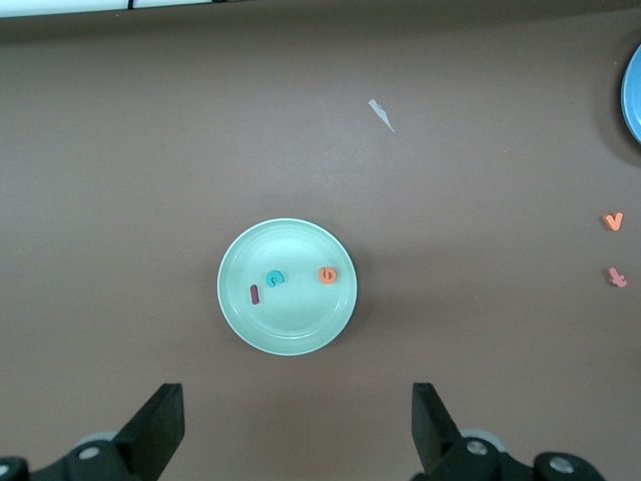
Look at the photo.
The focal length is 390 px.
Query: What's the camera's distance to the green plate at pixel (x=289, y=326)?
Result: Approximately 57.6 cm.
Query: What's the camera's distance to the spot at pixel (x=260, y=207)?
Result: Approximately 56.5 cm.
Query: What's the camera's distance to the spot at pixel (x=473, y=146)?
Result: Approximately 54.5 cm.
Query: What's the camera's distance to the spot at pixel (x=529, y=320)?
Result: Approximately 57.1 cm.
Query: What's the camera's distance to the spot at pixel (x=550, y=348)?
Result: Approximately 57.5 cm.
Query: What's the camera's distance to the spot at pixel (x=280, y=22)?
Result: Approximately 53.4 cm.
